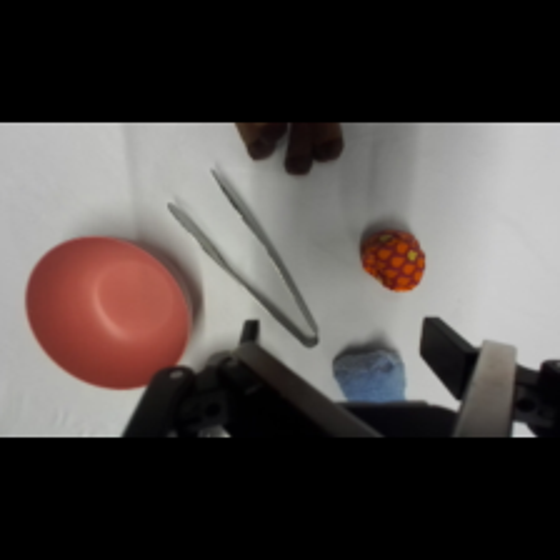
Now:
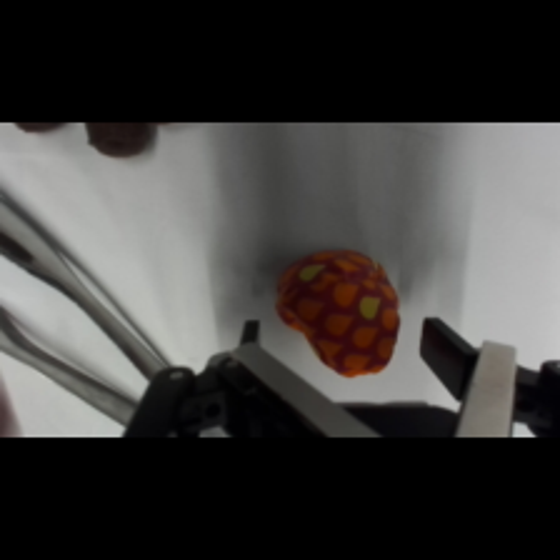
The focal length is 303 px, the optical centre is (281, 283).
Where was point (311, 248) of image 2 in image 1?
[376, 227]
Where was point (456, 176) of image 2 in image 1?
[455, 196]
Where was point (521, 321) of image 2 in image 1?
[484, 277]
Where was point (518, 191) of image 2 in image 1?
[487, 207]
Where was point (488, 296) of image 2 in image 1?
[467, 261]
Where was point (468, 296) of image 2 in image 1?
[457, 260]
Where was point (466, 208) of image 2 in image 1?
[459, 213]
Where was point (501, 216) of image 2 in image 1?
[477, 219]
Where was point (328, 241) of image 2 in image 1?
[386, 224]
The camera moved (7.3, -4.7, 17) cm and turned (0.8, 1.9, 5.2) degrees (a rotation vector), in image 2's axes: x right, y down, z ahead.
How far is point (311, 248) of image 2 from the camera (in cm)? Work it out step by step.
In image 1: (376, 227)
Lens distortion: small
Without the rotation = (376, 227) rotated by (-0.8, -1.9, -5.2) degrees = (360, 224)
Parallax in x = 360 − 311 = 49 px
Pixels from centre = 360 − 281 = 79 px
Depth = (focal length × move right − pixels from centre × move ahead) ÷ parallax = (303 × 7.3 − 79 × 17) ÷ 49 = (2211.9 − 1343) ÷ 49 = 868.9 ÷ 49 = 17.7 cm
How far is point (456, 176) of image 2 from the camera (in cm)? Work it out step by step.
In image 1: (455, 196)
Lens distortion: small
Without the rotation = (455, 196) rotated by (-0.8, -1.9, -5.2) degrees = (433, 187)
Parallax in x = 433 − 456 = -23 px
Pixels from centre = 433 − 281 = 152 px
Depth = (focal length × move right − pixels from centre × move ahead) ÷ parallax = (303 × 7.3 − 152 × 17) ÷ (-23) = (2211.9 − 2584) ÷ (-23) = -372.1 ÷ (-23) = 16.2 cm
